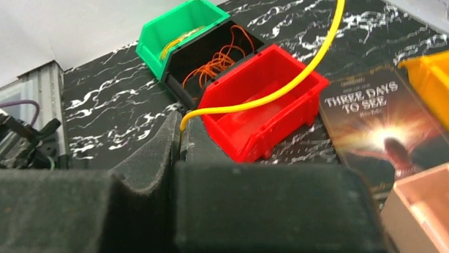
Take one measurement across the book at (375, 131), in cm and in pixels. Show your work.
Real size ≈ 14.7 cm
Edge pixels: (336, 151), (425, 106)
Size in pixels = √((425 − 336)² + (151 − 106)²) = 100 px
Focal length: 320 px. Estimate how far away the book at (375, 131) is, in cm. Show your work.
Distance = focal length × real size ÷ size in pixels = 320 × 14.7 ÷ 100 = 47.0 cm
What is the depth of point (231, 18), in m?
0.61
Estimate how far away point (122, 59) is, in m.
0.73
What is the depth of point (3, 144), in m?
0.45
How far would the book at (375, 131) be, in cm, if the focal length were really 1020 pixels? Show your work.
Distance = focal length × real size ÷ size in pixels = 1020 × 14.7 ÷ 100 = 149.9 cm
